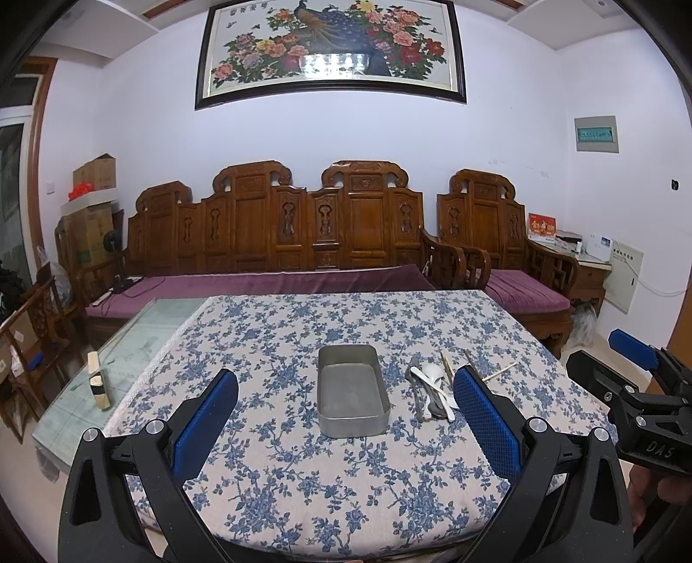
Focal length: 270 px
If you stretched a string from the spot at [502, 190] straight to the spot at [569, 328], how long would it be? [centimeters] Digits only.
100.3
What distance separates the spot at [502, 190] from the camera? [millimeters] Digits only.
1496
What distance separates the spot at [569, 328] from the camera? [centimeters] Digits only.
112.4
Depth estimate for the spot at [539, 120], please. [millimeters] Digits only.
1294
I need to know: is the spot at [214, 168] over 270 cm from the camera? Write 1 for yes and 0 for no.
0
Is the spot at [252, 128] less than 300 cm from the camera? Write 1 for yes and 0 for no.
1
